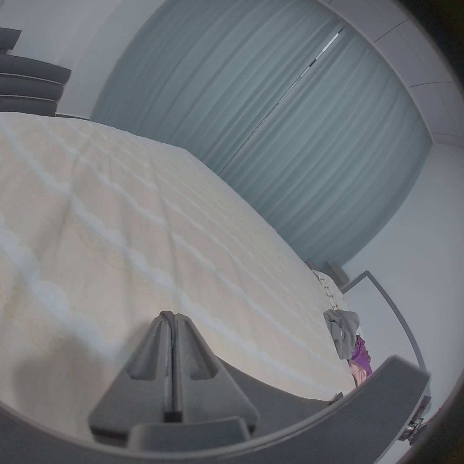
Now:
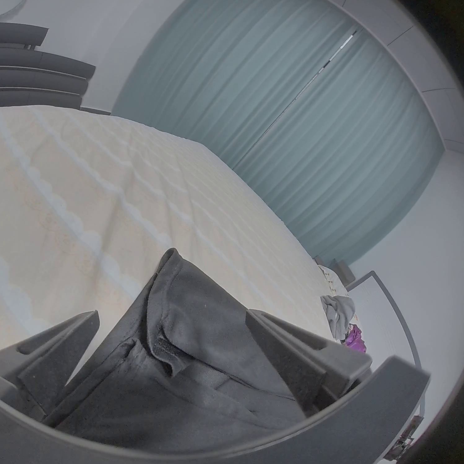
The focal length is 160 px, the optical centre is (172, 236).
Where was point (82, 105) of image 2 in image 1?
[56, 112]
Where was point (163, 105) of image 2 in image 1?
[143, 108]
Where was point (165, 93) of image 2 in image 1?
[144, 96]
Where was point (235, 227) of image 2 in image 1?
[235, 262]
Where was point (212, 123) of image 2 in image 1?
[195, 126]
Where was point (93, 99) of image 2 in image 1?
[69, 105]
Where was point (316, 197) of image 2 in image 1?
[307, 199]
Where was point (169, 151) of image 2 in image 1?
[142, 158]
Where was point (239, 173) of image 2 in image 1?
[225, 178]
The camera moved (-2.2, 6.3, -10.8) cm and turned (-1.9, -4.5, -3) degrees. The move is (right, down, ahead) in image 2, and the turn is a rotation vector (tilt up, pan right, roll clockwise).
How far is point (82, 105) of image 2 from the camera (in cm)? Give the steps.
In image 1: (56, 112)
Lens distortion: too large to triangulate
Depth by eye ≈ 129.7 cm
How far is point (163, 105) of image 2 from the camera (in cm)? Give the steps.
In image 1: (143, 108)
Lens distortion: too large to triangulate
Depth by eye ≈ 141.4 cm
